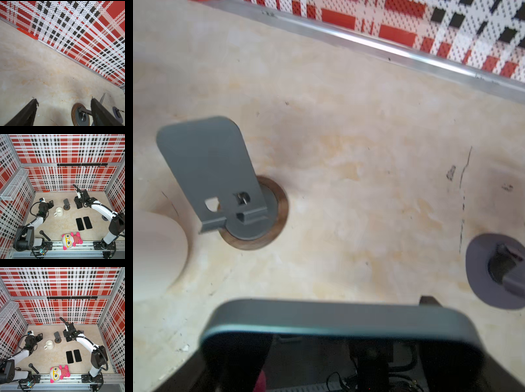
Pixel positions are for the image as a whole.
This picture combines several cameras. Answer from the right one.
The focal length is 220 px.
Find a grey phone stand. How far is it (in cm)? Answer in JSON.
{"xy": [209, 170], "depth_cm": 20.4}
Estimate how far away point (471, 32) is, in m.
0.353
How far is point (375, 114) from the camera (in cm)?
33.8
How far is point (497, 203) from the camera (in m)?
0.296
